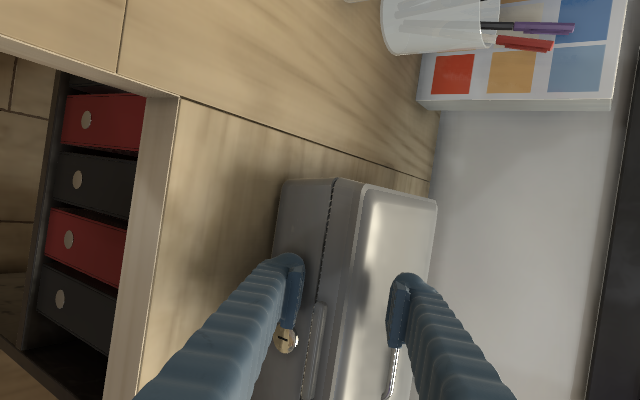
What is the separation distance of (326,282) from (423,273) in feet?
0.462

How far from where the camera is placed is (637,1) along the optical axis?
1.616ft

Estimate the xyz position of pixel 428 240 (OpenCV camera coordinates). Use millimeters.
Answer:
(105, 39, 395)

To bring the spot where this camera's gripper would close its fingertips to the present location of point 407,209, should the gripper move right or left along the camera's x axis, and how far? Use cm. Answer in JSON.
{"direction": "right", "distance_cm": 5.5}

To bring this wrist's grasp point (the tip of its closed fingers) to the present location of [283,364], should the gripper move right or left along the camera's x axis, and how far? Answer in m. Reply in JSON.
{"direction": "left", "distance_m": 0.046}

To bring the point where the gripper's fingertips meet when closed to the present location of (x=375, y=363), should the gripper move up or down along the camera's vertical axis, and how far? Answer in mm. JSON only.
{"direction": "down", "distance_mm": 61}

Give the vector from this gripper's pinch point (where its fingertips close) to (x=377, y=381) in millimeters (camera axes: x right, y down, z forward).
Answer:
(29, 79, 41)

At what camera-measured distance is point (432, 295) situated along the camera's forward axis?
267mm

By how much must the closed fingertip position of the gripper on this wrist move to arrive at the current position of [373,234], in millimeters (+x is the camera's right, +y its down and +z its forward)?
(21, -45, 1)

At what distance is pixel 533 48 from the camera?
385 mm

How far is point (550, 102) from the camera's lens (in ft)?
1.485

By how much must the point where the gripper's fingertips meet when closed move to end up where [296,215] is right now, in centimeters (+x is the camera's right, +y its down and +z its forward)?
(-3.6, -5.8, 2.1)

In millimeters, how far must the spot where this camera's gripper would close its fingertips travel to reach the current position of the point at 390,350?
92

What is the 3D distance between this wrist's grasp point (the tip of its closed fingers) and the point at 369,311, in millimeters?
26

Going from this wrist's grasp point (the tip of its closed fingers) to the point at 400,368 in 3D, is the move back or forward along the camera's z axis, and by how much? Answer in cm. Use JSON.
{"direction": "forward", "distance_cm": 8.2}

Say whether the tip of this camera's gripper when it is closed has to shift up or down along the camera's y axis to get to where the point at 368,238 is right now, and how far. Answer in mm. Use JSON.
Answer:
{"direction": "up", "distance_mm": 43}

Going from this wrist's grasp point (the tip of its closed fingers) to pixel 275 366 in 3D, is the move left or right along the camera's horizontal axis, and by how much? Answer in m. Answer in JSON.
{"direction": "left", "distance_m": 0.052}

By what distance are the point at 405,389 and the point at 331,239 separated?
200 millimetres

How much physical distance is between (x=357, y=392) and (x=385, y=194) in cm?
15.0

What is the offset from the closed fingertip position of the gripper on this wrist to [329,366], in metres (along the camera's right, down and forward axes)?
(-0.011, 0.047, -0.007)
